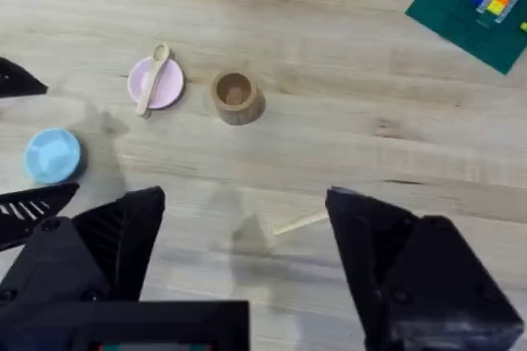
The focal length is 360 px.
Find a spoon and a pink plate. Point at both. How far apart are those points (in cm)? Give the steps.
Spoon: at (162, 50), depth ≈ 50.8 cm
Pink plate: at (166, 93), depth ≈ 50.2 cm
Difference in the image plane ≈ 6.3 cm
Depth difference = 50.8 − 50.2 = 0.6 cm
Distance = √(difference in the image plane² + depth difference²) = √(6.3² + 0.6²) = 6.3 cm
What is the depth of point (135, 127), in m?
0.50
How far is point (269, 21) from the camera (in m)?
0.52
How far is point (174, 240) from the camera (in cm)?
47.0
